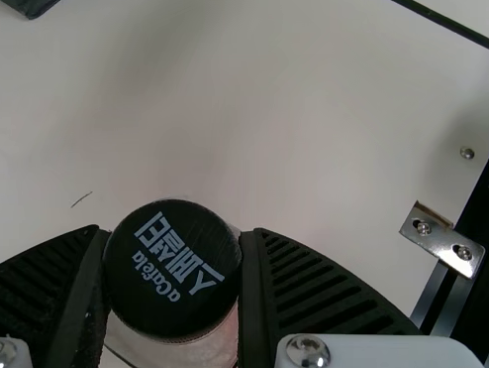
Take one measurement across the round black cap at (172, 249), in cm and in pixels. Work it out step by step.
Actual size ≈ 4.0 cm
Opposite edges: (172, 199), (172, 340)
Size in pixels = 340 − 199 = 141 px
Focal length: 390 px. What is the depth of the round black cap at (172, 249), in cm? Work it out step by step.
Depth = focal length × actual size ÷ size in pixels = 390 × 4.0 ÷ 141 = 11.1 cm
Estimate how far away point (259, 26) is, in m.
0.423
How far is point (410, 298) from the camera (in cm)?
32.0
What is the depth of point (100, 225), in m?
0.329
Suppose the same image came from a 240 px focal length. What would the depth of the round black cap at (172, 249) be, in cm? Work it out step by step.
Depth = focal length × actual size ÷ size in pixels = 240 × 4.0 ÷ 141 = 6.8 cm
